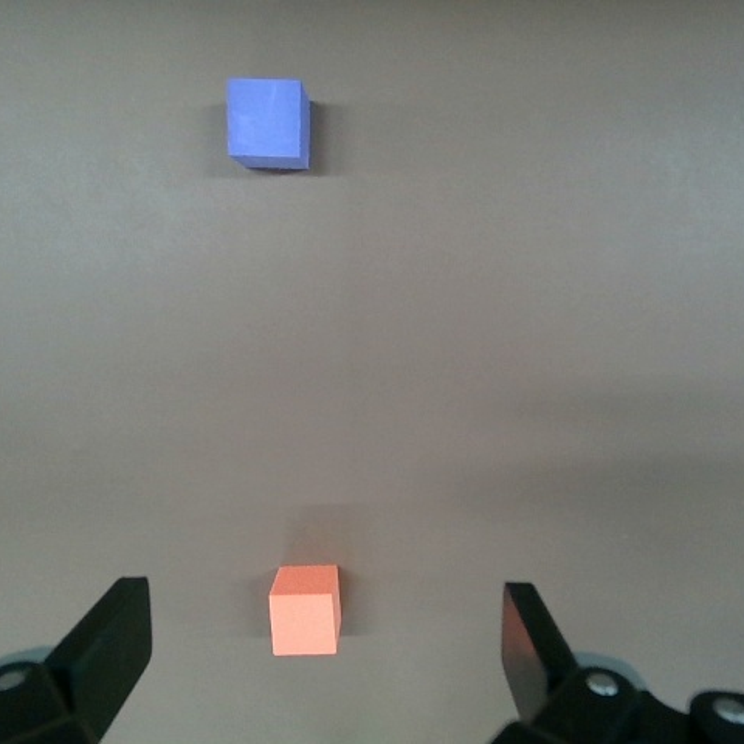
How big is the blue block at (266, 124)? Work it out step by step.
Physical size ≈ 6.5 cm
Edge pixels: (228, 124), (309, 124)
Apparent size = 309 - 228 = 81 px
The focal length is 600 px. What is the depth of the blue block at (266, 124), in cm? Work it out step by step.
Depth = focal length × physical size / apparent size = 600 × 6.5 / 81 = 48.1 cm
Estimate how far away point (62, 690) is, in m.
0.11
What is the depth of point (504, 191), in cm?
54.4
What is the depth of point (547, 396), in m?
0.58
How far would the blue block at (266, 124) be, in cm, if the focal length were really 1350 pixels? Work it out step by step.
Depth = focal length × physical size / apparent size = 1350 × 6.5 / 81 = 108.3 cm
